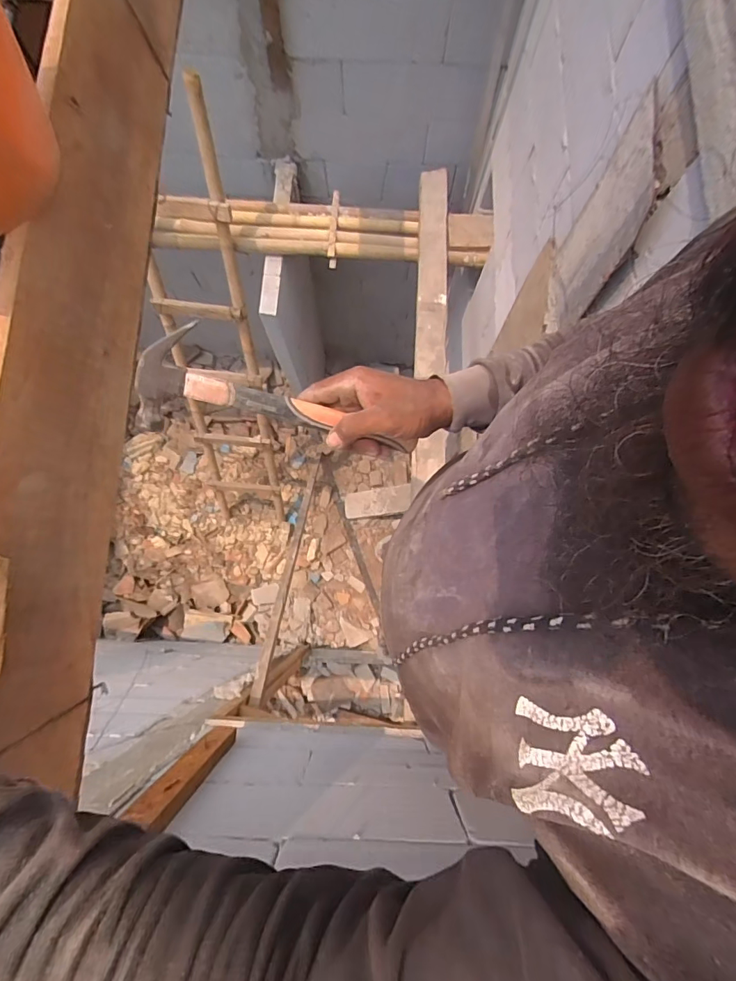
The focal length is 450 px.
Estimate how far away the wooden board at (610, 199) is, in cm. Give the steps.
Opposite edges: (654, 84), (560, 329)
Real span ≈ 52.9 cm
Apparent span = sqrt((654 - 560)^2 + (329 - 84)^2) = 262 px
Depth = focal length * real span / apparent span = 450 * 52.9 / 262 = 90.9 cm
